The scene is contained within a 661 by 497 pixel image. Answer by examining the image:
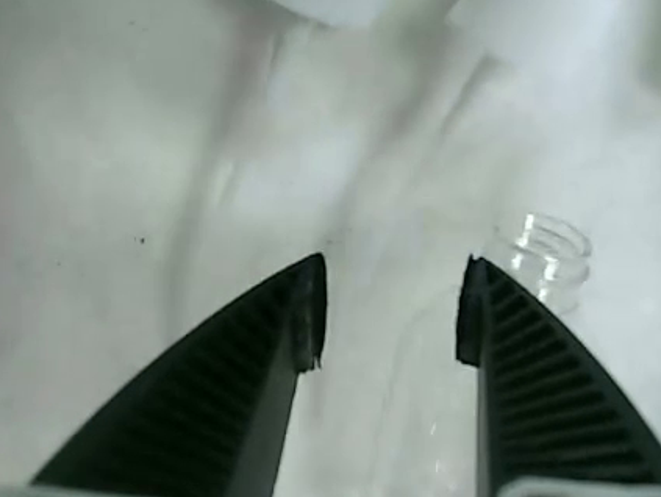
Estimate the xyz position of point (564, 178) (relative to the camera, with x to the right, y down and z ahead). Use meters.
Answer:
(0.049, -0.014, 0.144)

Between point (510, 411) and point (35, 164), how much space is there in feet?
0.37

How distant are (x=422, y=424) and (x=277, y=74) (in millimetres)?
93

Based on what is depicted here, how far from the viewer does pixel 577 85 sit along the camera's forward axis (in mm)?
134

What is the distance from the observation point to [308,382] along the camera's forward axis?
17.7 cm

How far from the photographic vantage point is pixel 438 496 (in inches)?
7.38

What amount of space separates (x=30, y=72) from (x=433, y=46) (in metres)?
0.08

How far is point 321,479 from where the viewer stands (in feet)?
0.62

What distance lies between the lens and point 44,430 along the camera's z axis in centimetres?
18.9

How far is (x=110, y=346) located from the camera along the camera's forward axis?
0.17 meters

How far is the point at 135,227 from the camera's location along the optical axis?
0.521 ft

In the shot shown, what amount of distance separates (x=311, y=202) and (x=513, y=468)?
0.08 metres

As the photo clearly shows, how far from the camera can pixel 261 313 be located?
12.0cm

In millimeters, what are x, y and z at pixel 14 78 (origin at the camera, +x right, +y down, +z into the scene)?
(-63, -34, 145)

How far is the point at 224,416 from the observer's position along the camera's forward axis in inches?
3.89

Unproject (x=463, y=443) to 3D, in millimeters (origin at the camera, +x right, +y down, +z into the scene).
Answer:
(33, 49, 178)

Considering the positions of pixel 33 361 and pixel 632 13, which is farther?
pixel 33 361

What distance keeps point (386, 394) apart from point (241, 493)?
0.09 m

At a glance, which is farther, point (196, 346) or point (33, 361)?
point (33, 361)

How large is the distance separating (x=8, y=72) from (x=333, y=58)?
0.215 ft
